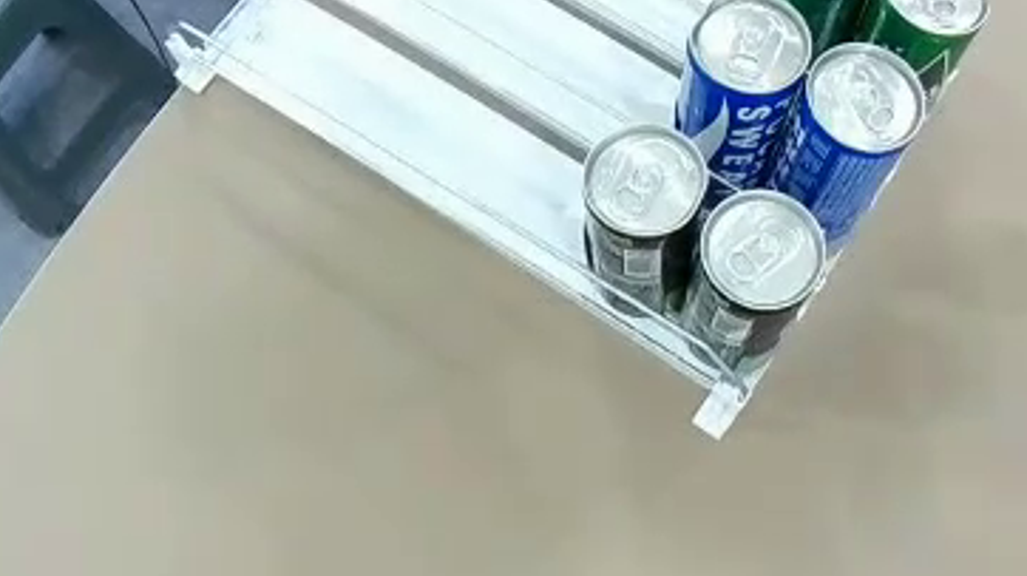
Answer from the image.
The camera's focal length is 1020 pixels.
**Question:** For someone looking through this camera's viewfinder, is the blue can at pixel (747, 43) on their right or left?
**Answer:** Right

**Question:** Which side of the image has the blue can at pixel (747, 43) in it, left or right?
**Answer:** Right

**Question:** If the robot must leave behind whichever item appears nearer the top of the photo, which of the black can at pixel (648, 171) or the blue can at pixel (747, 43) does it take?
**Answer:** The black can

